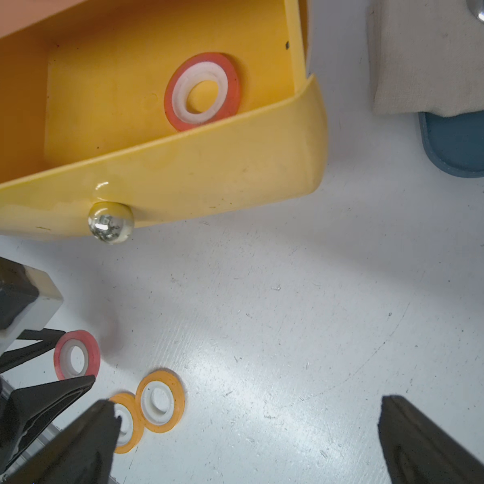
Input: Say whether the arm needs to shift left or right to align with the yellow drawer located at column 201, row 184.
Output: left
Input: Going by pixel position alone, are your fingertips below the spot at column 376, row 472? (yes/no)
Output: no
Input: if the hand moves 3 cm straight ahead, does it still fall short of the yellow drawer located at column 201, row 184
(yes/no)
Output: yes
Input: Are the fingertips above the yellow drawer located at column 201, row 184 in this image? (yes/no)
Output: no
